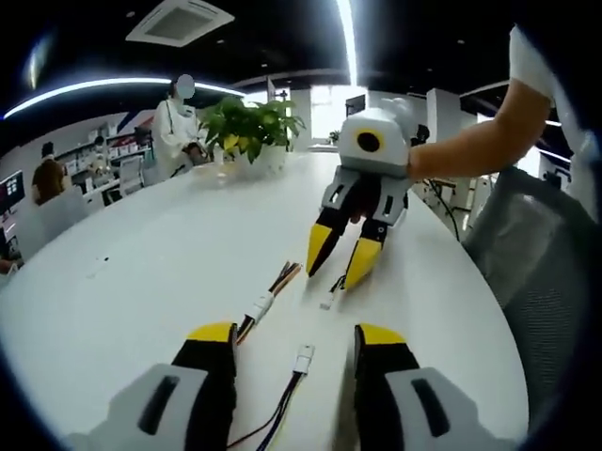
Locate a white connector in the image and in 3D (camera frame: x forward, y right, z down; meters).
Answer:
(303, 358), at (0.124, 0.004, 0.091)

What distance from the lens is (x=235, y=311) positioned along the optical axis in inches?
6.60

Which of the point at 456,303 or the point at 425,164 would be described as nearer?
the point at 456,303

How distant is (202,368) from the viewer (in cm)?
6.6

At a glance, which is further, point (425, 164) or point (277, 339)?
point (425, 164)

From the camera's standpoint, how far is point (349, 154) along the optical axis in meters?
0.19

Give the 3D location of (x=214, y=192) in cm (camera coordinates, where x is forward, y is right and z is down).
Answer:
(55.5, -25.1, -12.7)

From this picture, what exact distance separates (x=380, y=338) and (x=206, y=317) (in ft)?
0.48

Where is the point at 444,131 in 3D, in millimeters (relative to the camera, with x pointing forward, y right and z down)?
(3341, 3557, -2501)

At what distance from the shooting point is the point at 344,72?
3603mm

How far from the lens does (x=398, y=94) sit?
3.94 m

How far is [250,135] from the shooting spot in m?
0.57

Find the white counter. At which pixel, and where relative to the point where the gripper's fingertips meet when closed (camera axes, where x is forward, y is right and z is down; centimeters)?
(141,272), offset (8.5, -21.5, 0.4)

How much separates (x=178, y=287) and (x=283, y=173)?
0.66m

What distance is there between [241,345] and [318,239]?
0.12 m

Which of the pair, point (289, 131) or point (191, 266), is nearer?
point (191, 266)

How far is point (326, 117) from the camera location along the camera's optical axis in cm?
473.0

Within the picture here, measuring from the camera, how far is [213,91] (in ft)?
13.26

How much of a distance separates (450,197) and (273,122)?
359.8 cm
